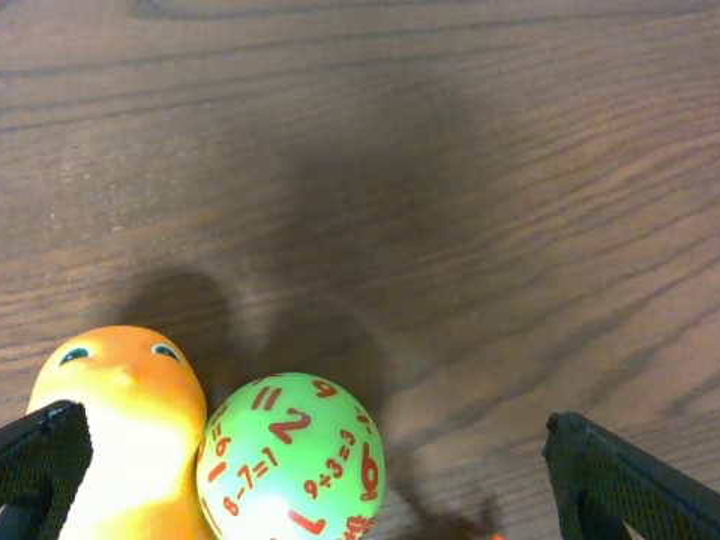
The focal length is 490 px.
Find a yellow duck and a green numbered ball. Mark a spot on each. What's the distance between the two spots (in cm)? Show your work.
Yellow duck: at (119, 369), depth ≈ 15.6 cm
Green numbered ball: at (290, 450), depth ≈ 14.7 cm
Difference across the image ≈ 6.0 cm
Depth difference = 15.6 - 14.7 = 0.9 cm
Distance = sqrt(difference across the image^2 + depth difference^2) = sqrt(6.0^2 + 0.9^2) = 6.1 cm
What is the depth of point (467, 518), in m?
0.20
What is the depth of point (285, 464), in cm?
14.5
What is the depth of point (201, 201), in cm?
23.5
